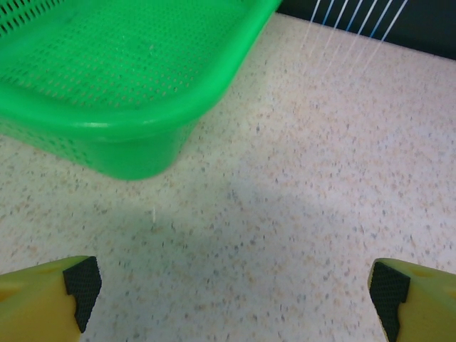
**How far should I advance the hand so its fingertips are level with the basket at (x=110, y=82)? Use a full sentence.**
The remaining forward travel before the fingers are even with the basket at (x=110, y=82) is 0.198 meters.

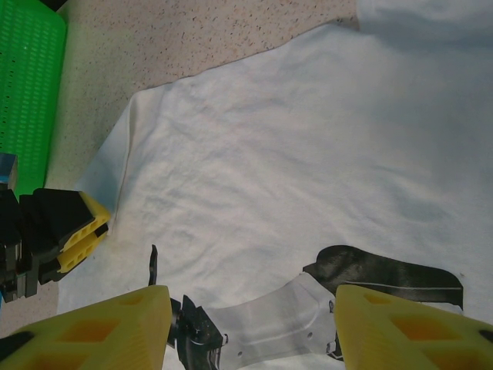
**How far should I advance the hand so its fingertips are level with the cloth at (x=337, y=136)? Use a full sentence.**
The remaining forward travel before the fingers are even with the cloth at (x=337, y=136) is 0.108 meters.

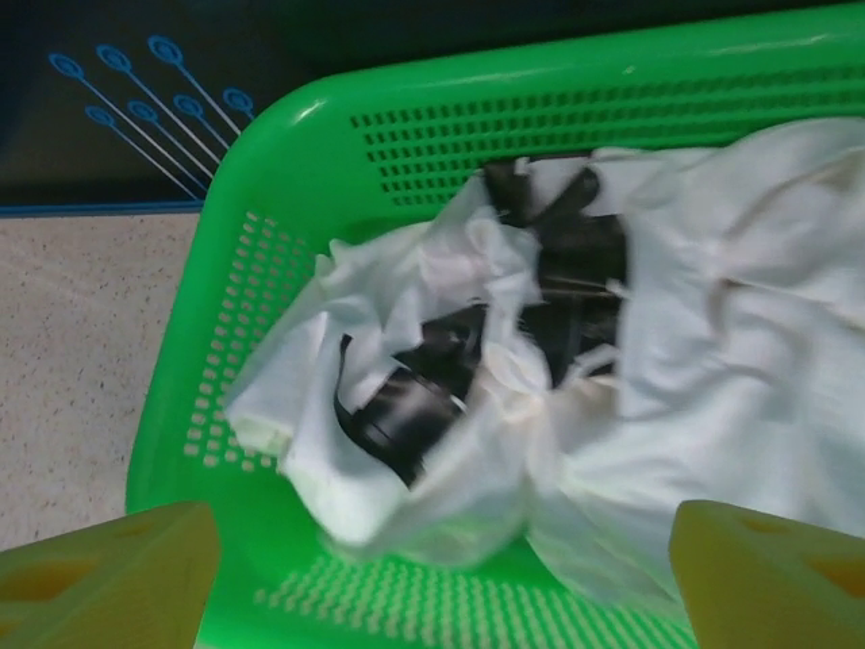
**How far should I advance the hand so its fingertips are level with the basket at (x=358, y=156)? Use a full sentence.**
The remaining forward travel before the fingers are even with the basket at (x=358, y=156) is 0.238 meters.

